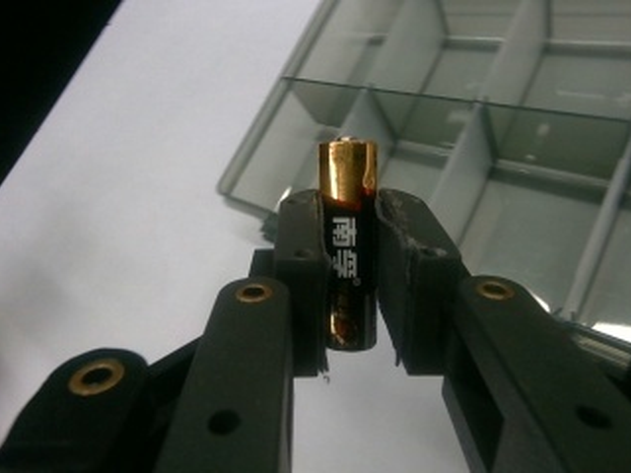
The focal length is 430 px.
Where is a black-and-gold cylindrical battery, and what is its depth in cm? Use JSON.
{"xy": [348, 154], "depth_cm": 8.9}
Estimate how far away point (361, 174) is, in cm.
9.0
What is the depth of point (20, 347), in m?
0.29
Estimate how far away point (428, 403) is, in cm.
16.0
